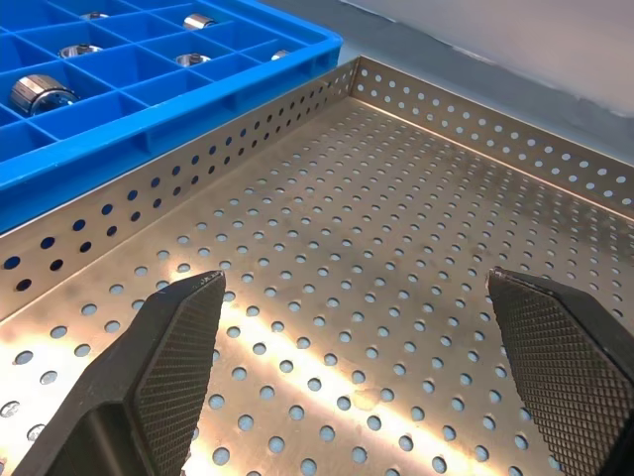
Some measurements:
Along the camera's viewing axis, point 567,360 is 70 millimetres out.
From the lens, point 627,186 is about 341 millimetres away.
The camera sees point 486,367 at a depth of 209 millimetres.
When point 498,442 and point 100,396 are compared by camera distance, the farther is point 498,442.
